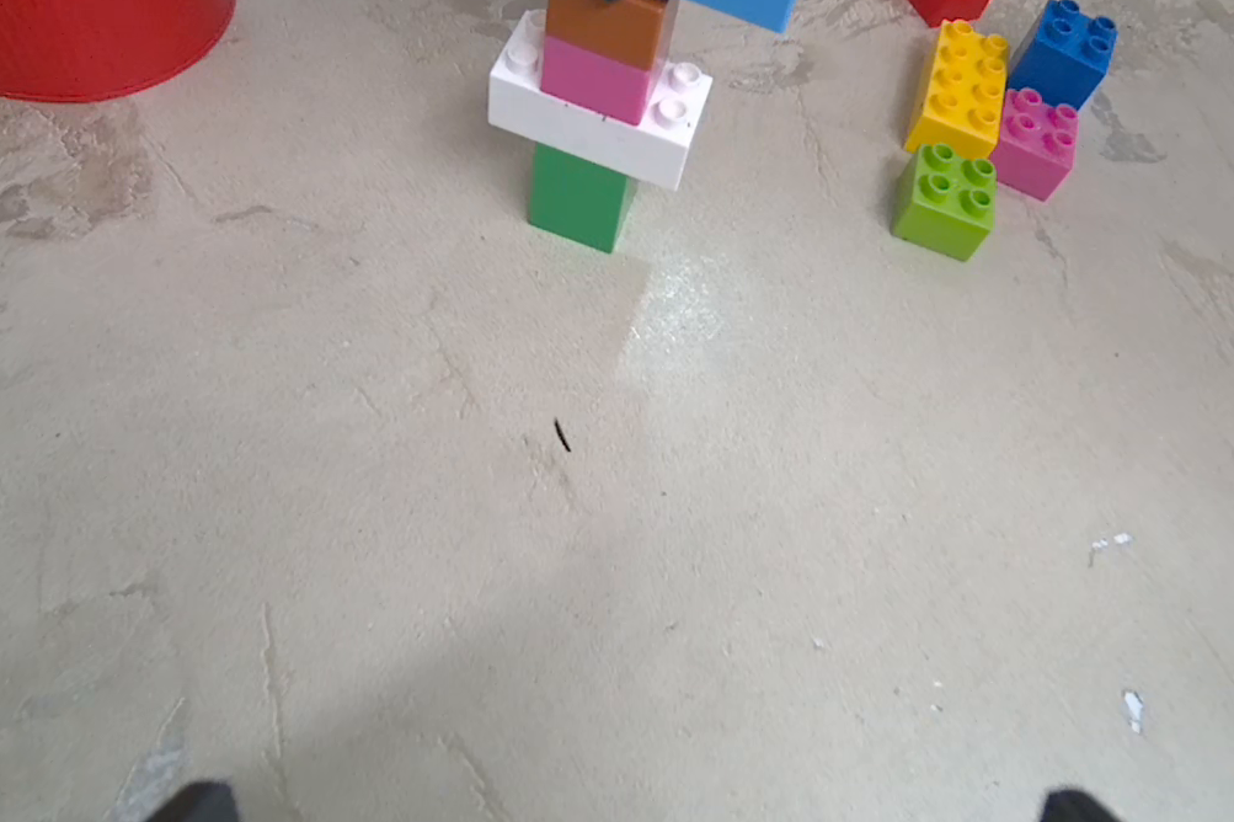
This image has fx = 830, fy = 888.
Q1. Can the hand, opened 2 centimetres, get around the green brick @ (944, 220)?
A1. no

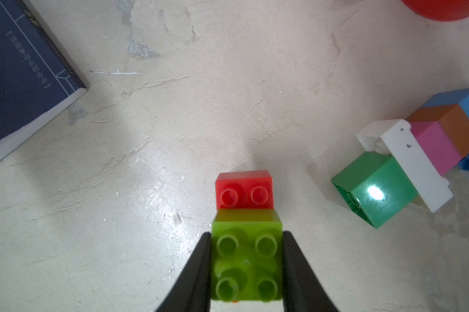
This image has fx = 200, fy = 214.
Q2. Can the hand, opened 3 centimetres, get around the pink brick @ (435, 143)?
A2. yes

